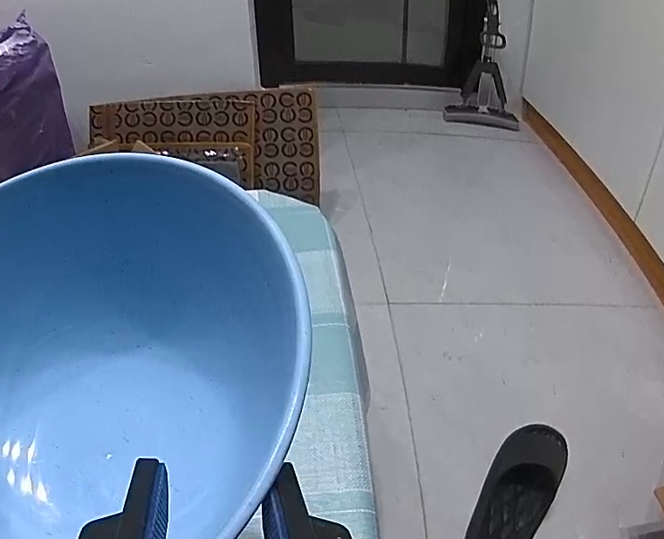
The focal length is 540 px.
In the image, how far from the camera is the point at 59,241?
194 millimetres

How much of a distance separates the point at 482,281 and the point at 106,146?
82.7 cm

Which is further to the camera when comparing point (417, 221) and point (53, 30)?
point (417, 221)

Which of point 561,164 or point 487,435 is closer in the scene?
point 487,435

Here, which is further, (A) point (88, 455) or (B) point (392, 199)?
(B) point (392, 199)

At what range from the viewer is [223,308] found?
18.5cm

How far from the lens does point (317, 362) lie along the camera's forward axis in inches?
14.74

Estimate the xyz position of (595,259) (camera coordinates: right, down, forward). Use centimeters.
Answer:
(68.2, -4.7, 126.0)

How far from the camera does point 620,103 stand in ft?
4.09

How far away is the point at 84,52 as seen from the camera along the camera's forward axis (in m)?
0.99

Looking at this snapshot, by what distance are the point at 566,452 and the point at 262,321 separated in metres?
0.82

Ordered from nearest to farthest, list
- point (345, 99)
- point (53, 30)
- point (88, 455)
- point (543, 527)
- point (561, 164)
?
1. point (88, 455)
2. point (543, 527)
3. point (53, 30)
4. point (561, 164)
5. point (345, 99)

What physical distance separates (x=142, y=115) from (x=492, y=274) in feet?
2.75

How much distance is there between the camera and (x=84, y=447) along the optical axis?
18.6 cm

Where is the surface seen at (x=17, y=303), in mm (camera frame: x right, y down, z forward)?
(-128, 11, 193)

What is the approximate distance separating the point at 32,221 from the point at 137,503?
141mm

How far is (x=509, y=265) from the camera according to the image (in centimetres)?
121.6

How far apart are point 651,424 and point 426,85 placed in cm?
135.5

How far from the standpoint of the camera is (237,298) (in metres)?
0.18

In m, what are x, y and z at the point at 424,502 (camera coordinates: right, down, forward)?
(0.154, 0.345, 0.756)

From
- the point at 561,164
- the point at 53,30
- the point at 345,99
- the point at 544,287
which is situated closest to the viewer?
the point at 53,30

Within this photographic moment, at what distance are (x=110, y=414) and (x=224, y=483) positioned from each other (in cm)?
6.4

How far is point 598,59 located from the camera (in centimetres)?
131.2
